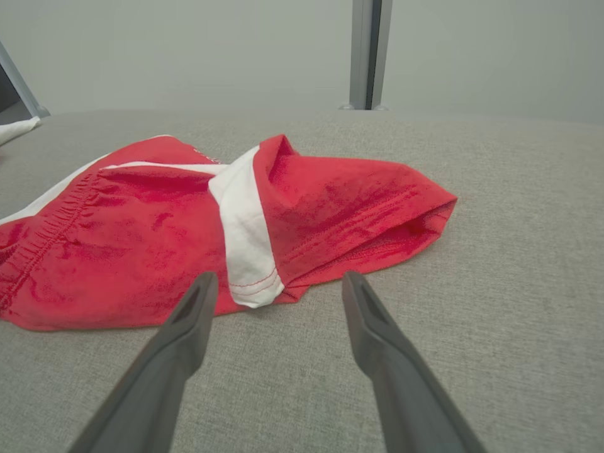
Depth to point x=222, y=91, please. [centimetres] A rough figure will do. That's 77 cm.
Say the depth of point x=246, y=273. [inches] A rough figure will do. Somewhere near 6 in.
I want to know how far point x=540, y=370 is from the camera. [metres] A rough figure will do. 0.15 m, roughly.
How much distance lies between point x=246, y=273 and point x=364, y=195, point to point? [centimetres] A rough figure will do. Straight line: 8 cm.
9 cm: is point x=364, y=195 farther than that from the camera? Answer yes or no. yes
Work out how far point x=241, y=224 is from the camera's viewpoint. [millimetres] Around 154 mm.
